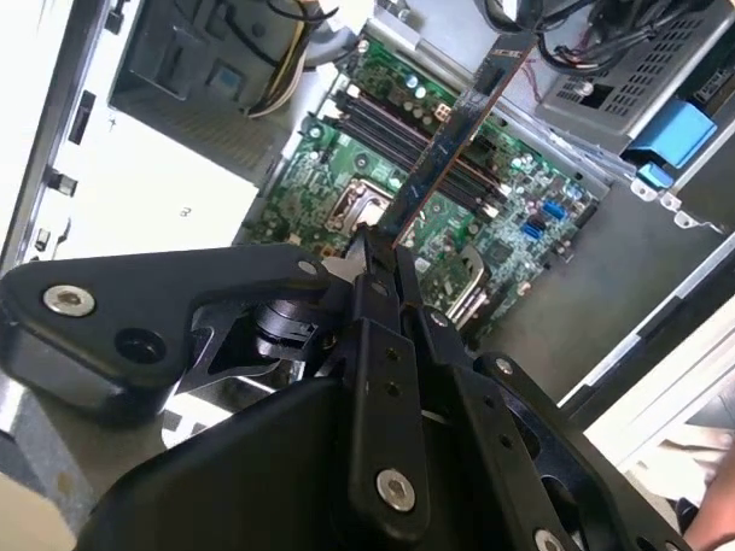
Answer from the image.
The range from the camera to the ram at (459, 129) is 6.2 in.
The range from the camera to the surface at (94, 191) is 9.8 in.
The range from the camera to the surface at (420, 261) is 17.0 in.
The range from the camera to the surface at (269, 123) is 14.7 in.
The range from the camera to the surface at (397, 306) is 4.9 in.
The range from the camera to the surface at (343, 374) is 3.5 in.
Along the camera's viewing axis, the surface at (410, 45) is 14.1 in out.
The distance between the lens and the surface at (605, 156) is 11.2 in.
